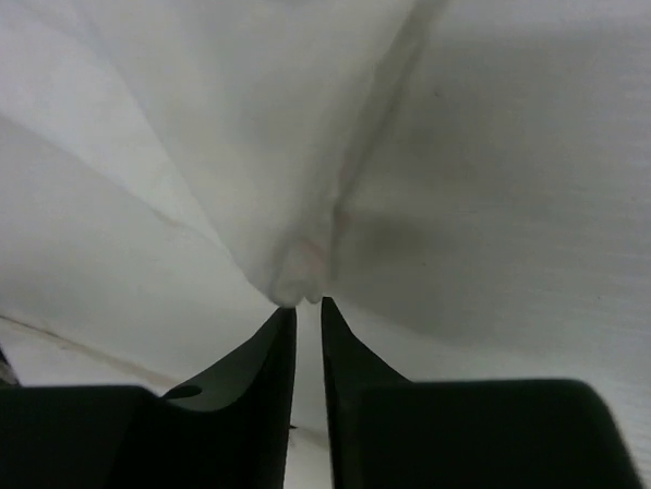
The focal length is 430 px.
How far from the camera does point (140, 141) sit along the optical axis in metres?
0.17

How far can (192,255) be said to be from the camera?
18.6cm

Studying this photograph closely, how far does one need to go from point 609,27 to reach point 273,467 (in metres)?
0.12

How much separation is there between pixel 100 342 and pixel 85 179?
0.12 metres

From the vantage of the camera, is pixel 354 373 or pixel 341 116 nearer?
pixel 354 373

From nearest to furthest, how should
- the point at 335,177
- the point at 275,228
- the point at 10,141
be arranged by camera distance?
the point at 335,177 < the point at 275,228 < the point at 10,141

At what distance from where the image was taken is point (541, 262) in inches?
4.66

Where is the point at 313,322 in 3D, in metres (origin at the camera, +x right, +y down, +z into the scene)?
(-0.005, 0.031, 0.170)

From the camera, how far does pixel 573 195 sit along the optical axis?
107mm

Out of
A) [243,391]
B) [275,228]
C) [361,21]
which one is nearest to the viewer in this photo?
[243,391]

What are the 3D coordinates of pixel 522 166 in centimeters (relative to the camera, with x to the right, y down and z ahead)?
(5.0, -2.0, 11.0)

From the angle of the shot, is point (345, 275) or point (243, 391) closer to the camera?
point (243, 391)

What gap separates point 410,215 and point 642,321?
0.07m

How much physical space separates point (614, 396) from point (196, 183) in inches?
6.28

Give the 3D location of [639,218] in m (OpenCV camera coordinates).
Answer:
(0.076, -0.006, 0.103)

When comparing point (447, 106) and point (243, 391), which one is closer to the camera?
point (243, 391)

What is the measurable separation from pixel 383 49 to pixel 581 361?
0.10 m

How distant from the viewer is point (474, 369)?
14.4cm

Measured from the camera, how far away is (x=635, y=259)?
10.7 cm

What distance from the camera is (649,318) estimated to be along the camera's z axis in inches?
4.38

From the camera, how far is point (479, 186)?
117 millimetres

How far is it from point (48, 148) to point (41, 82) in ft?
0.10

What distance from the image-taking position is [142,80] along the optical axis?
163mm
